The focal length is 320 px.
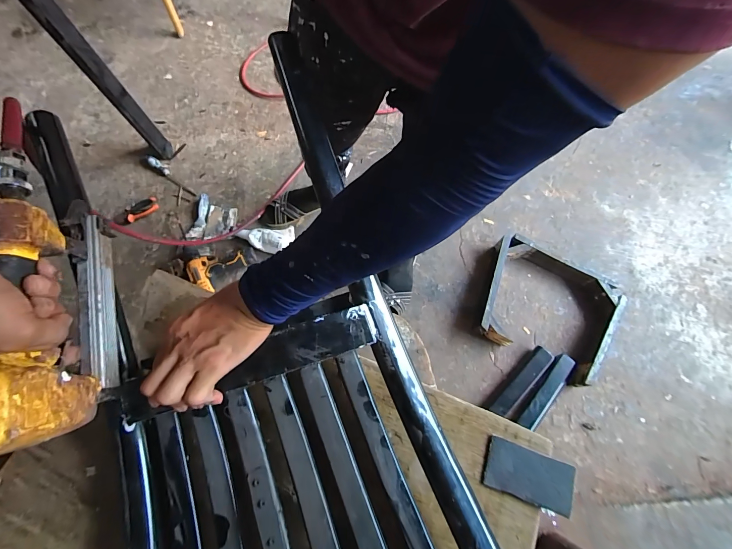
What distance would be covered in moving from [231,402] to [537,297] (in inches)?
38.73

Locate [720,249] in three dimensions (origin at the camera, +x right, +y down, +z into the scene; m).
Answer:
(1.361, -0.096, 1.236)

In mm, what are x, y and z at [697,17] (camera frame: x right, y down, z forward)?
(128, -99, 125)

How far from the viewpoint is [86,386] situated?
28.4cm

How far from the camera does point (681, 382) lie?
96.4 centimetres

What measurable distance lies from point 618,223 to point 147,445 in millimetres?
1504

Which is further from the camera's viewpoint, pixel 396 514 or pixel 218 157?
pixel 218 157

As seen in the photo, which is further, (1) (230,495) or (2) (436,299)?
(2) (436,299)

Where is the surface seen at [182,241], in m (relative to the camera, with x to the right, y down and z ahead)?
(-0.599, -0.106, 1.051)

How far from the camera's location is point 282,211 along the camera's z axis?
1.06m

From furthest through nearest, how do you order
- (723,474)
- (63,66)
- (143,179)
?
1. (63,66)
2. (143,179)
3. (723,474)

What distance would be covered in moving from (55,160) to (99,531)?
1.491 feet

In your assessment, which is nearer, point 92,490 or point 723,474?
point 92,490

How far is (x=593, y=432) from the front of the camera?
34.81 inches

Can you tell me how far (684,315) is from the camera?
1.08 metres

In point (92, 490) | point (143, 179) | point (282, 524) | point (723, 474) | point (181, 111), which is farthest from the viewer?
point (181, 111)

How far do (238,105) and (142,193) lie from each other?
50.6 cm

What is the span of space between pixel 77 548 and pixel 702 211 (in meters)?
2.02

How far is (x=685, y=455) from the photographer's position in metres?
0.88

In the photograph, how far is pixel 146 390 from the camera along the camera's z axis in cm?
30.5

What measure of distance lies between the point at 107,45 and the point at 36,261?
1745 millimetres

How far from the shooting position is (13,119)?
308 millimetres

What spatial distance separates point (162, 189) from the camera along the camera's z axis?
1.14m
